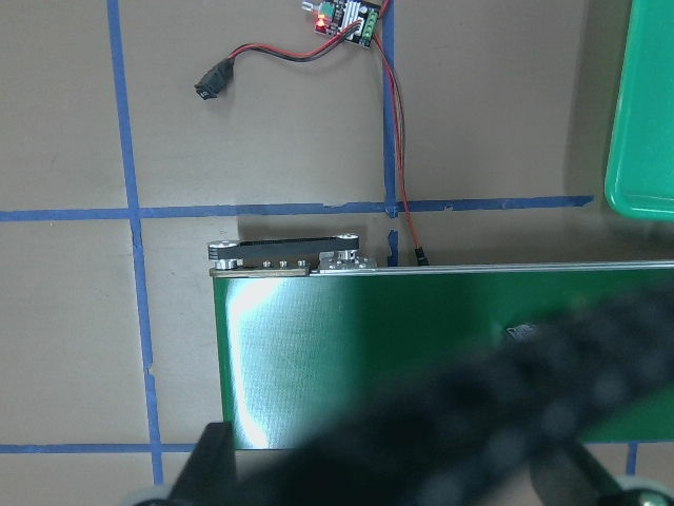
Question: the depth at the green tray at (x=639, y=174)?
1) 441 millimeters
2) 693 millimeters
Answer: 1

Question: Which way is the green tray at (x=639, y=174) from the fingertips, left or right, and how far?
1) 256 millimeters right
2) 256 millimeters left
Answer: 1

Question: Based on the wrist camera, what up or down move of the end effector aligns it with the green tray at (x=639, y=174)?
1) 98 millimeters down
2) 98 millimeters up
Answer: 2

